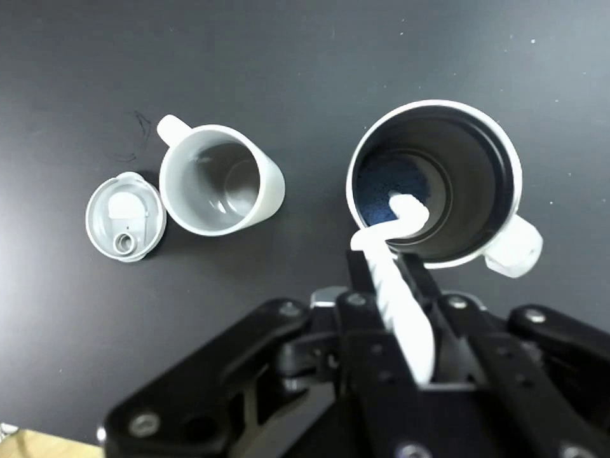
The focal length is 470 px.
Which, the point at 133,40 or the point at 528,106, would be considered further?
the point at 133,40

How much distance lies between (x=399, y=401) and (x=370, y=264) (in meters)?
0.080

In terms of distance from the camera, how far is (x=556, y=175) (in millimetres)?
444

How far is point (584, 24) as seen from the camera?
43.6 centimetres

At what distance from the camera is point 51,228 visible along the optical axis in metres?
0.521

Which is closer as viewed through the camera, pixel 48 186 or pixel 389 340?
pixel 389 340

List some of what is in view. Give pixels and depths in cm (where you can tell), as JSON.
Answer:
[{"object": "cup", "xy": [477, 191]}, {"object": "clear lid", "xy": [125, 216]}, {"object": "white mug", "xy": [270, 187], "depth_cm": 38.9}]

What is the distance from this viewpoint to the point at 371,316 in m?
0.120

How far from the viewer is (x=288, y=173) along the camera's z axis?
0.481 metres

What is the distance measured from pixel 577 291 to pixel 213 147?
365 mm

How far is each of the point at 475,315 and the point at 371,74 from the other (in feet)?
1.265

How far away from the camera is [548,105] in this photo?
443mm

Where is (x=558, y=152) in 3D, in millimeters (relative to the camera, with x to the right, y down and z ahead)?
(238, -72, 444)

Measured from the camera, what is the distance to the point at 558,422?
3.00 inches

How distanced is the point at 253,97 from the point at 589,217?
0.347 meters

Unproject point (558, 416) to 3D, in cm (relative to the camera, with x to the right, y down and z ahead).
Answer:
(4.2, 3.1, 7.7)

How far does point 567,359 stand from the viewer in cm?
11.1

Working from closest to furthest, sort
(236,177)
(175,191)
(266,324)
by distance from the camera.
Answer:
(266,324) → (175,191) → (236,177)
